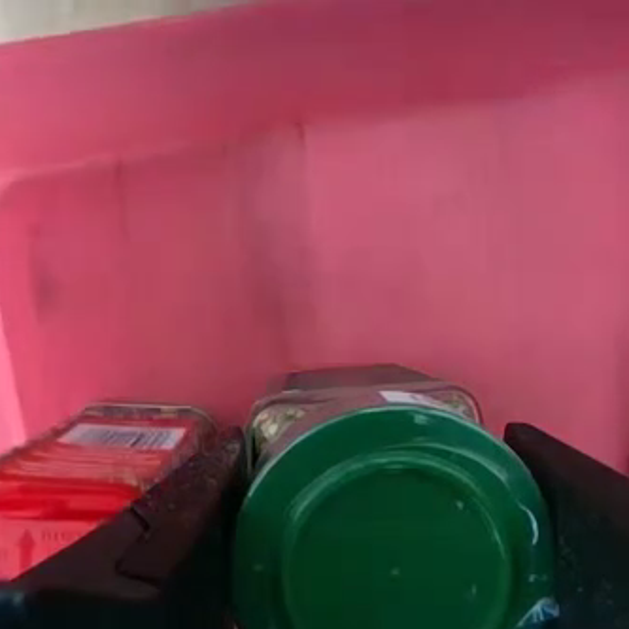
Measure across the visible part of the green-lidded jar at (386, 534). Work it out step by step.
Real size ≈ 4.1 cm
Opposite edges: (237, 534), (548, 534)
Size in the image = 548 - 237 = 311 px
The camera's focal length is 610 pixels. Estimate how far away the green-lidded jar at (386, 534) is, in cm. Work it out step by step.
Depth = focal length * real size / size in the image = 610 * 4.1 / 311 = 8.0 cm
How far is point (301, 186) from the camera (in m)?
0.18
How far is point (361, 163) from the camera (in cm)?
18.1
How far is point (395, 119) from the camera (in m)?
0.18
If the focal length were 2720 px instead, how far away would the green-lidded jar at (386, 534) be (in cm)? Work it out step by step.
Depth = focal length * real size / size in the image = 2720 * 4.1 / 311 = 35.9 cm
